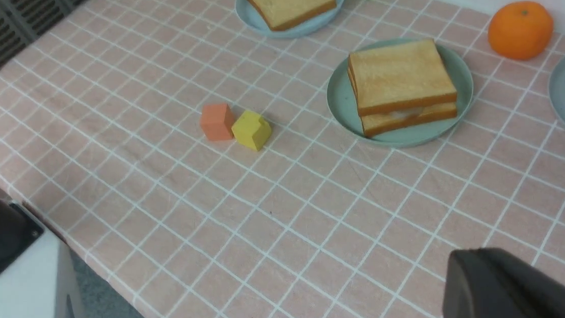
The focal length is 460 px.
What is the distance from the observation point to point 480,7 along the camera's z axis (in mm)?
678

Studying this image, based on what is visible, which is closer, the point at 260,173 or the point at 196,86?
the point at 260,173

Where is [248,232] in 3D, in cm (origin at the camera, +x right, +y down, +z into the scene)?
(-4.1, 8.7, 54.4)

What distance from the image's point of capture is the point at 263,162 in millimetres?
598

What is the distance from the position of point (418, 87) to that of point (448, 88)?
0.111ft

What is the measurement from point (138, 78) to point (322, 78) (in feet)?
0.987

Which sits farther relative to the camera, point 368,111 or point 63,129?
point 63,129

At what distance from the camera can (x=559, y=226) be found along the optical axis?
47.2 centimetres

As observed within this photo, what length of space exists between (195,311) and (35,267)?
0.217 metres

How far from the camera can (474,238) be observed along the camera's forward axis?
48.4 cm

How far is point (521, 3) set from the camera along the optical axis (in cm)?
59.2

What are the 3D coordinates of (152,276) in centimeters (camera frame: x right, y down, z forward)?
(-15.1, 13.6, 53.6)

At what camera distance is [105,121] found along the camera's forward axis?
0.707m

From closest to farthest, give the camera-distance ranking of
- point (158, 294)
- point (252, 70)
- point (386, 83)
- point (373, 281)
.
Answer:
1. point (373, 281)
2. point (158, 294)
3. point (386, 83)
4. point (252, 70)

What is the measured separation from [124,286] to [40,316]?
96mm

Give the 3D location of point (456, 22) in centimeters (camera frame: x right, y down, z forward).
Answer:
(25.6, -20.1, 67.8)

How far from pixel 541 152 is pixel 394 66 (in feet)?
0.664

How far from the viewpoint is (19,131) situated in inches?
28.94

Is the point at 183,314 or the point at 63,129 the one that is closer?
the point at 183,314

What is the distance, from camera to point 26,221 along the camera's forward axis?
601 mm

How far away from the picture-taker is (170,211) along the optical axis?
23.03 inches

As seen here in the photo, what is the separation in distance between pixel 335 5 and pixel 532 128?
34.9cm

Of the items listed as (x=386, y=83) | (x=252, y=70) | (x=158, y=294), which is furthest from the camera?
(x=252, y=70)
